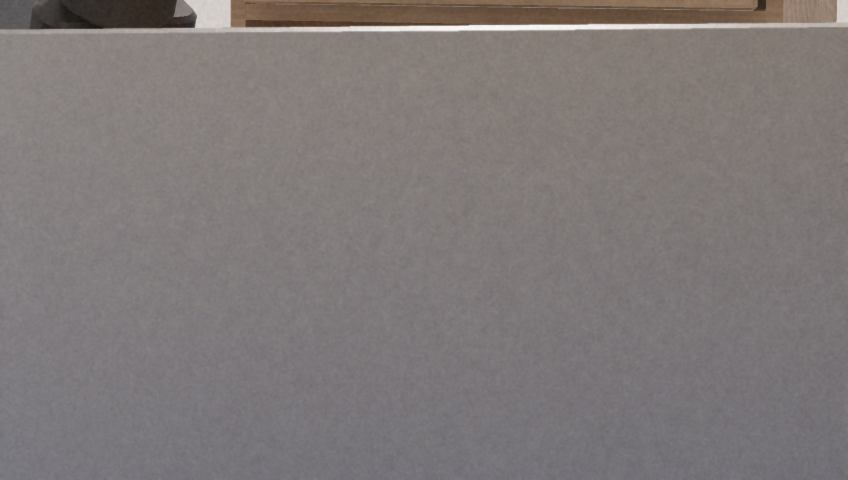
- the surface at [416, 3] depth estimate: 45.3 in.
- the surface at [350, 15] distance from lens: 46.3 in.
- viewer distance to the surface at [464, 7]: 45.5 in.
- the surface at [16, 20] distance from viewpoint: 109.4 in.
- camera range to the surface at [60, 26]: 52.1 in.
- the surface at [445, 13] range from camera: 45.6 in.
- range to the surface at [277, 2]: 46.3 in.
